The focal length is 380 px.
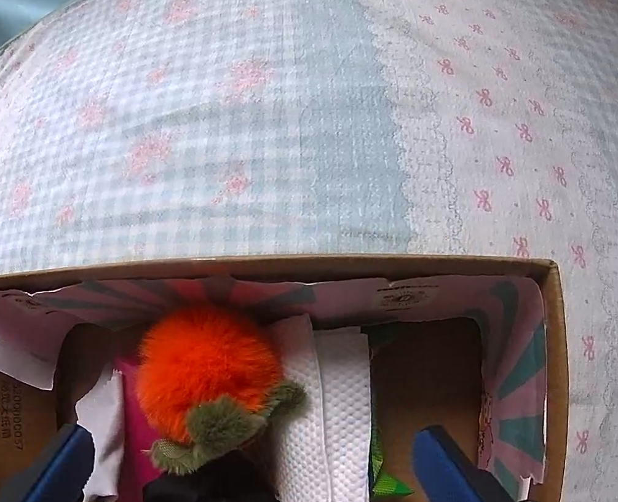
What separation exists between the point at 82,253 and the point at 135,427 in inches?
6.61

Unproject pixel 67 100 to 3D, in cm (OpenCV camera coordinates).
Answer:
(-26.2, -18.9, 34.4)

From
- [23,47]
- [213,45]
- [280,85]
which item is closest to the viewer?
[280,85]

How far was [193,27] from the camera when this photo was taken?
33.6cm

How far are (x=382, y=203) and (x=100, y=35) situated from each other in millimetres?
417

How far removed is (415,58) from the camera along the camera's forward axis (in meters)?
0.279

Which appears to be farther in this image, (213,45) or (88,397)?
(213,45)

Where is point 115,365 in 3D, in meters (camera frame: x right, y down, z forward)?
(-0.111, 0.064, 0.189)

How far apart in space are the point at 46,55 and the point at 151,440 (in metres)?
0.546

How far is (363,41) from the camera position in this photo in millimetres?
292

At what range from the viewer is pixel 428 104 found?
26.3 cm

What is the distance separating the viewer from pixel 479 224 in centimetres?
23.1

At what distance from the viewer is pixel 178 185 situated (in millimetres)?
274

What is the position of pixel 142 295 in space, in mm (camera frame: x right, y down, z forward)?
(-84, 21, 177)

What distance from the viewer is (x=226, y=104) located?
0.952 ft

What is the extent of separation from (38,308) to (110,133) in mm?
185

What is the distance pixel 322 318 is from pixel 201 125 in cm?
19.7

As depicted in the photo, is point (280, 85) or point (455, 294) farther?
point (280, 85)

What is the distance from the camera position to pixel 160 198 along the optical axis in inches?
10.76

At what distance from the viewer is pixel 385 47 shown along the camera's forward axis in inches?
11.29

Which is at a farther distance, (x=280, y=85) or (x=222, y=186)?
(x=280, y=85)

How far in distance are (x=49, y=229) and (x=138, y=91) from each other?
0.519 feet

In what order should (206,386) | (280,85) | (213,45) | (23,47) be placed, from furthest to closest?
(23,47) > (213,45) > (280,85) > (206,386)
